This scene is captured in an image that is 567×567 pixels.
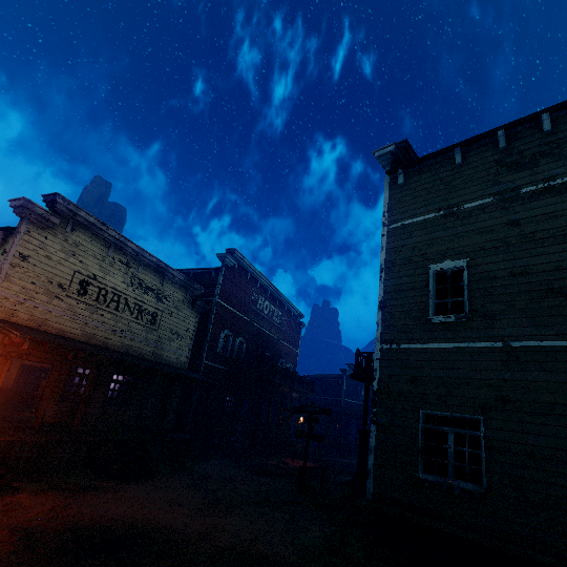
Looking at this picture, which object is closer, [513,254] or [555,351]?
[555,351]

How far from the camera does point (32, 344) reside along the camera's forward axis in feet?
31.0

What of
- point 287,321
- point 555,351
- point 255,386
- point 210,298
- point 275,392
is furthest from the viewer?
point 287,321

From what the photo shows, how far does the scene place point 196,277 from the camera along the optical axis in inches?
899

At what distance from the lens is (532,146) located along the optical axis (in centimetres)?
905

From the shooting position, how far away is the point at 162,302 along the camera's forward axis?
17021 millimetres

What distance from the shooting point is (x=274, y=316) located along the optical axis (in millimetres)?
29748

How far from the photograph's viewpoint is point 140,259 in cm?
1564

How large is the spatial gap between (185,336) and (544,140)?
1696 centimetres

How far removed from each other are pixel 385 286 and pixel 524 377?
14.0ft

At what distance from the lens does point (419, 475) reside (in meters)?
7.78

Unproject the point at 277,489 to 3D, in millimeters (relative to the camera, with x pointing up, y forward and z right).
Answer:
(-7890, 12471, -231)

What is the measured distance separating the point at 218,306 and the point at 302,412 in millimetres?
10354

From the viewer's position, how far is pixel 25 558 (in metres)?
5.19

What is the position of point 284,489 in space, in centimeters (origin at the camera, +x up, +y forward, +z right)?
(-799, 1263, 1)

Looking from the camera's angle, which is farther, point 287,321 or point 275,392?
point 287,321

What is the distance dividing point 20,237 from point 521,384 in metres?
14.9

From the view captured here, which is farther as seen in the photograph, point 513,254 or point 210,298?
point 210,298

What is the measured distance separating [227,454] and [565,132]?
19277 mm

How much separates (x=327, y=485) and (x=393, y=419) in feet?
26.8

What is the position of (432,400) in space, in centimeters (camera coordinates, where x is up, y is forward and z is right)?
(-294, 831, 371)

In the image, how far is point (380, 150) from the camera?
40.2 ft

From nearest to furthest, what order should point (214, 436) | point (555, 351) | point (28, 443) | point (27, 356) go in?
point (555, 351) → point (28, 443) → point (27, 356) → point (214, 436)
